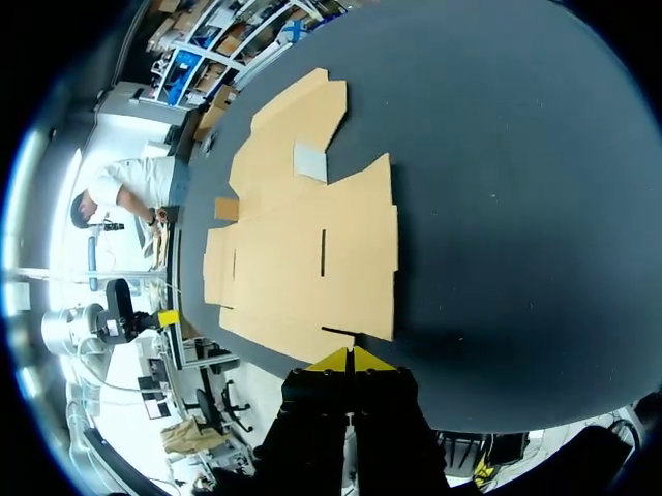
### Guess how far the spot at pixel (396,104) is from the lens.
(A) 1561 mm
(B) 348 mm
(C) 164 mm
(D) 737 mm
C

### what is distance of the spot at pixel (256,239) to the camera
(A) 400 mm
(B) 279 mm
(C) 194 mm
B

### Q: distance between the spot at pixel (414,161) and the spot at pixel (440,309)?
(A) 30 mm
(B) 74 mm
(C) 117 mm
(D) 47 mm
C

